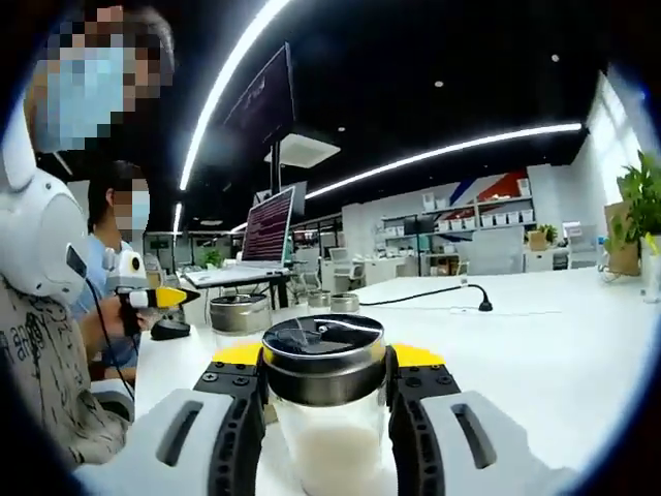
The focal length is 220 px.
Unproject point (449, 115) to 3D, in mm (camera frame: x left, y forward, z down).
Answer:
(-1793, 2406, -1949)

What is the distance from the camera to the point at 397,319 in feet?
1.478

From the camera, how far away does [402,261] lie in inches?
150.20

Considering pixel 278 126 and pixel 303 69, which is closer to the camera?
pixel 278 126

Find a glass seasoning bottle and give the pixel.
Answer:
[328,364]

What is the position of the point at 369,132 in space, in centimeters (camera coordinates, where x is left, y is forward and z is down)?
(-62.8, 299.3, -176.7)

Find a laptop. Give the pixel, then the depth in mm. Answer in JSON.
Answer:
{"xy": [266, 229], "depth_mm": 707}

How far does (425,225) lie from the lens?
385.7 centimetres

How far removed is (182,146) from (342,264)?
349.8cm

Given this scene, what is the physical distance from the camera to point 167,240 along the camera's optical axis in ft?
14.132

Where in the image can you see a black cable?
(434, 291)

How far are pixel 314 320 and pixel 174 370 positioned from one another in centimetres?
28.9

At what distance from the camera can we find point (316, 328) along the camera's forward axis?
0.320 ft

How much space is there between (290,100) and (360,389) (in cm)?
62.4

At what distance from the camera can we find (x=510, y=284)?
0.554 m

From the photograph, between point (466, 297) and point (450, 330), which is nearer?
point (450, 330)

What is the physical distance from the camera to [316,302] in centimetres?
37.0

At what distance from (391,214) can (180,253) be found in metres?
5.378

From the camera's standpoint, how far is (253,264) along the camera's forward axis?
0.736 metres

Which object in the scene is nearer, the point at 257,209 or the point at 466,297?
the point at 466,297
